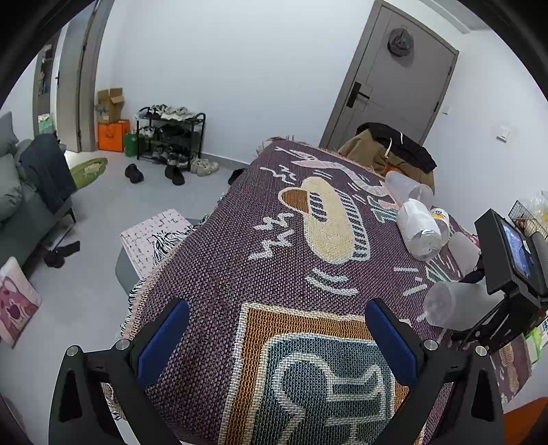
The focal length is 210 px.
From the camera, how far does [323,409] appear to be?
11.2cm

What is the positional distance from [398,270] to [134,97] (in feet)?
7.985

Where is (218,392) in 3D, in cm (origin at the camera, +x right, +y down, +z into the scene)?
(-3.8, 10.2, 10.8)

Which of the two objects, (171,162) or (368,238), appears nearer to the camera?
(368,238)

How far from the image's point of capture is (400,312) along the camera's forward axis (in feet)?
0.653

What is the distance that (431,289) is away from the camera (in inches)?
8.72

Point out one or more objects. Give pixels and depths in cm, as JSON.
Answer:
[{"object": "patterned blanket", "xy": [274, 274], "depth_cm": 19.7}, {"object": "grey door", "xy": [393, 79], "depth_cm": 114.5}, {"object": "sombrero motif", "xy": [325, 219], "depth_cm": 29.4}]

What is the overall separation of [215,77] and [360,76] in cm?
117.6

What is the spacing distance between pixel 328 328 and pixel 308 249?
3.73 inches

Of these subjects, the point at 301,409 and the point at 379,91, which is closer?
the point at 301,409

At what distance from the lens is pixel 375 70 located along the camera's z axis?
113.1 cm

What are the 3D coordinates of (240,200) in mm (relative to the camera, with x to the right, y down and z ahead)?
(-45, -49, 267)

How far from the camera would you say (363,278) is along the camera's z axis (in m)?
0.225

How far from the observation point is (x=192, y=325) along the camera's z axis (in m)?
0.138

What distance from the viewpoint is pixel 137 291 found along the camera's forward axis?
15.7 centimetres

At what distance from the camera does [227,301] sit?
0.161 meters

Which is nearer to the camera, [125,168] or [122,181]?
[122,181]

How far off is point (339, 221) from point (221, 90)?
172.4cm
